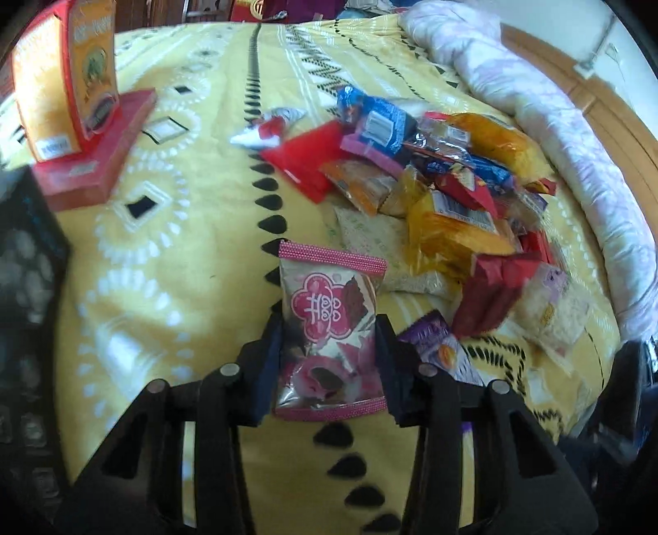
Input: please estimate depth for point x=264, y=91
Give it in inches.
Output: Roughly 10.1 inches.
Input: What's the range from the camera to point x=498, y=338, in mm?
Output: Depth: 152 millimetres.
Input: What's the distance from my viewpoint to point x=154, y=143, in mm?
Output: I'd say 161 millimetres.
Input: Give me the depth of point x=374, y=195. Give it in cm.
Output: 16.8 centimetres.
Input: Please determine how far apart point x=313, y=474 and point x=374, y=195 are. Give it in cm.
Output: Estimated: 16.9 centimetres.
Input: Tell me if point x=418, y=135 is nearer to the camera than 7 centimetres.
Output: no
